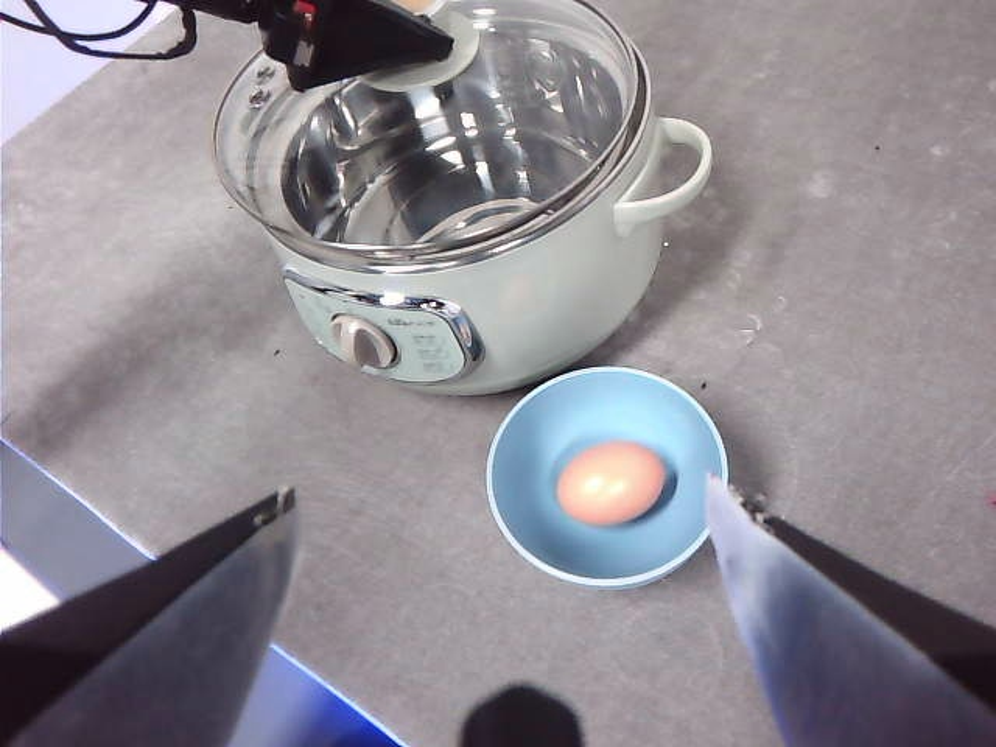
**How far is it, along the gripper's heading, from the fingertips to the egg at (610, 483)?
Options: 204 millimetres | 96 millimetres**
204 millimetres

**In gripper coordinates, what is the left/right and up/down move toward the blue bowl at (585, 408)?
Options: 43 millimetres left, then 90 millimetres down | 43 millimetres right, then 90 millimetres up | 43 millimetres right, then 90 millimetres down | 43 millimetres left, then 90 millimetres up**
43 millimetres right, then 90 millimetres down

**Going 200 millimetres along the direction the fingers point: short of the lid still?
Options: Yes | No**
Yes

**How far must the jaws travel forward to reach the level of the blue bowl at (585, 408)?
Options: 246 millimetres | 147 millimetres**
246 millimetres

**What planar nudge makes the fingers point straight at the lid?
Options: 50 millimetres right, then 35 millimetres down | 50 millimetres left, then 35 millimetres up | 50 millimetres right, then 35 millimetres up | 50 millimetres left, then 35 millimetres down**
50 millimetres left, then 35 millimetres up

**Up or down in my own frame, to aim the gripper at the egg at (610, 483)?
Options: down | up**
down

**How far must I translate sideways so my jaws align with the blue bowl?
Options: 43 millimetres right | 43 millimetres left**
43 millimetres right

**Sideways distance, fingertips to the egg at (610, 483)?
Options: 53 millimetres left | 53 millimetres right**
53 millimetres right

